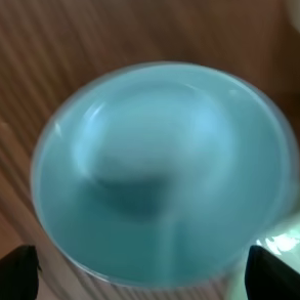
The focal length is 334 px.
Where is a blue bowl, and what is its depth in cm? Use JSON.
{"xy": [164, 173], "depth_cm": 20.3}
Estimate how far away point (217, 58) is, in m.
0.18
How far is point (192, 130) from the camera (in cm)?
19.3
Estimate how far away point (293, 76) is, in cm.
18.8
